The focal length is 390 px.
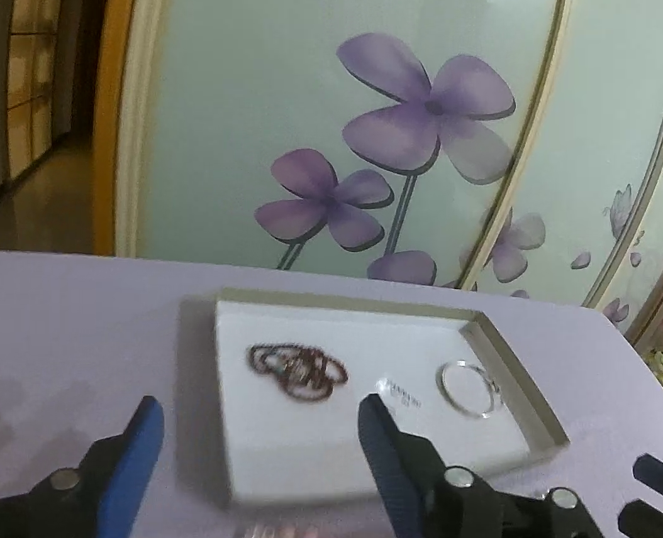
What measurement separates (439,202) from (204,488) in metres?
0.77

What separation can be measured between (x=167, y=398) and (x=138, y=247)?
0.54 metres

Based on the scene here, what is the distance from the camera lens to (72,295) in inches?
11.10

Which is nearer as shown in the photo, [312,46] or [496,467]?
[496,467]

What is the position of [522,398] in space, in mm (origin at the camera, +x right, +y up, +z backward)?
(196, -120, -337)

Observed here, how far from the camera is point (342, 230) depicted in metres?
0.80

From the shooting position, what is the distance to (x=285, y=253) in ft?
2.60

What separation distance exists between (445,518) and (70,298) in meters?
0.33

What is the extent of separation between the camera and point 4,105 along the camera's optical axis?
5.027 feet

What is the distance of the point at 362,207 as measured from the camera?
2.576 feet

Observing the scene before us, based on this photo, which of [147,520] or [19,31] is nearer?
[147,520]

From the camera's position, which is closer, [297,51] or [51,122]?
[297,51]

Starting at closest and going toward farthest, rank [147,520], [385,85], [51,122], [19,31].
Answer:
[147,520], [385,85], [19,31], [51,122]

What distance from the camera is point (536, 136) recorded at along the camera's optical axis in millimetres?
788

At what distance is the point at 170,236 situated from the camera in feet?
2.27

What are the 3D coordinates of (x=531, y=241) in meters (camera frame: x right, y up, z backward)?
(0.600, 0.093, -1.039)

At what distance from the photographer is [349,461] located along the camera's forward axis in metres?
0.23

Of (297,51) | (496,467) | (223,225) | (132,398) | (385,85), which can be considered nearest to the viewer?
(132,398)

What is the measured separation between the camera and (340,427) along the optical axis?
25.8 centimetres

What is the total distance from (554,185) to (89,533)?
45.60 inches

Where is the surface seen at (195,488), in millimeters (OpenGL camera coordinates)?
(-74, -125, -185)

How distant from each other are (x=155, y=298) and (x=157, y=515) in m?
0.20

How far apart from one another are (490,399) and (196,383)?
268 millimetres
